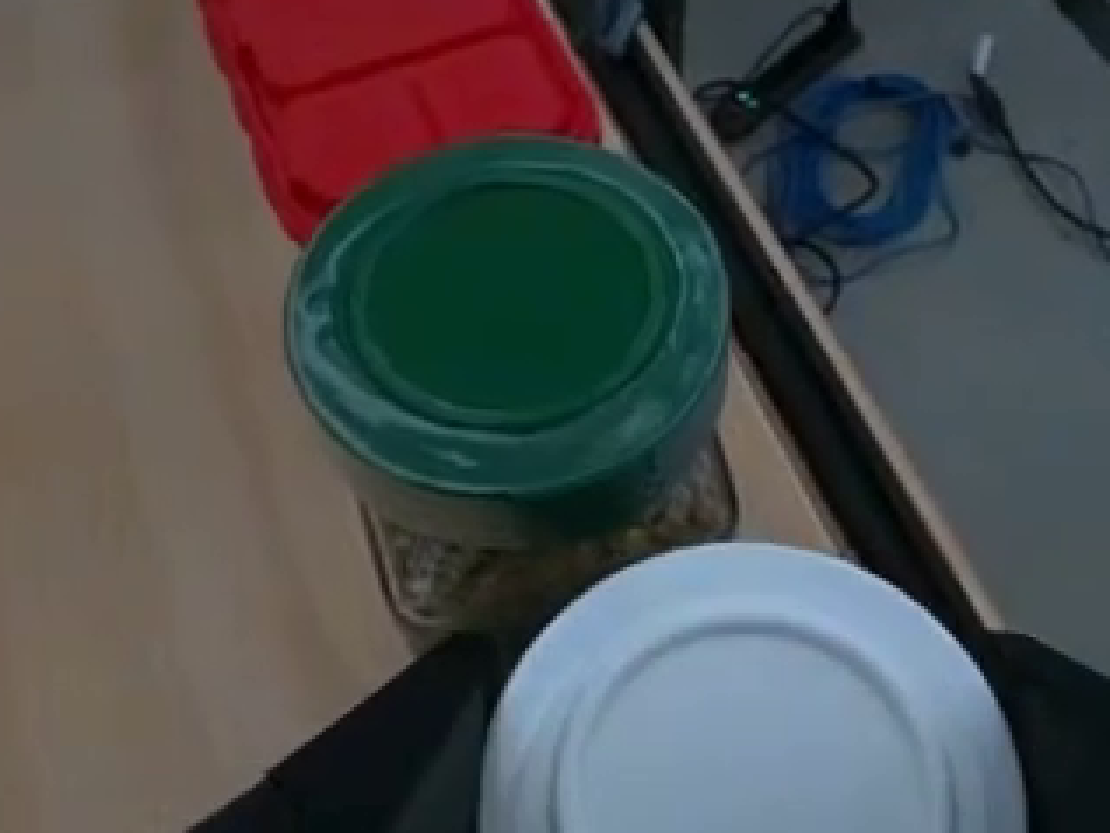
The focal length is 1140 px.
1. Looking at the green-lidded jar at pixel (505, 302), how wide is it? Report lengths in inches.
Approximately 1.7 inches
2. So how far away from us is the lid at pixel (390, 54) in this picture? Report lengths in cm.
Approximately 16.6 centimetres
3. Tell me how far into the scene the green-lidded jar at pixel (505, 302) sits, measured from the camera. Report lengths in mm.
Approximately 114 millimetres
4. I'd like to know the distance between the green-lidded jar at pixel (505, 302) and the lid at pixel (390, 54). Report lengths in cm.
Approximately 7.2 centimetres
